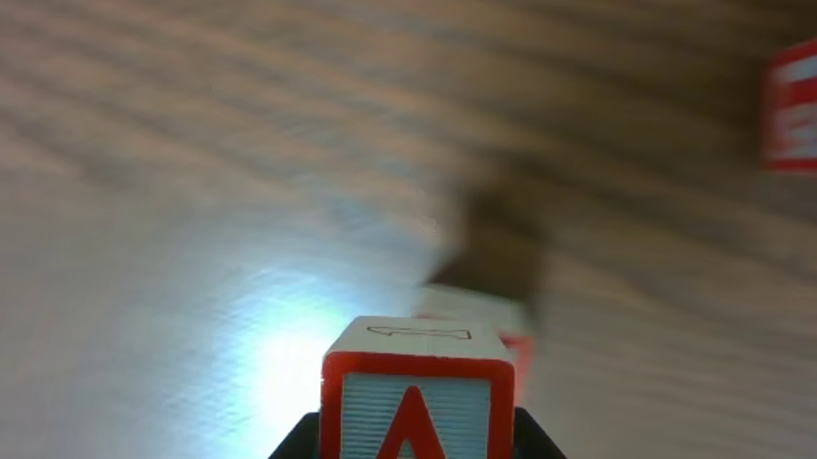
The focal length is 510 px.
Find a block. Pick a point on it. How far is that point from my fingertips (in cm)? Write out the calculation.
Where the fingertips would meet: pixel (405, 450), depth ≈ 9.5 cm
Block: pixel (419, 374), depth ≈ 7.8 cm
Forward = object depth − fingertip depth = 7.8 − 9.5 = -1.7 cm
Right of the fingertips ≈ 0.2 cm
Down from the fingertips ≈ -1.8 cm
Straight-line distance = √(forward² + right² + down²) = √((-1.7)² + 0.2² + (-1.8)²) = 2.5 cm
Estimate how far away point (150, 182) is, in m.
0.158
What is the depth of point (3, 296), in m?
0.173
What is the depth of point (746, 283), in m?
0.141
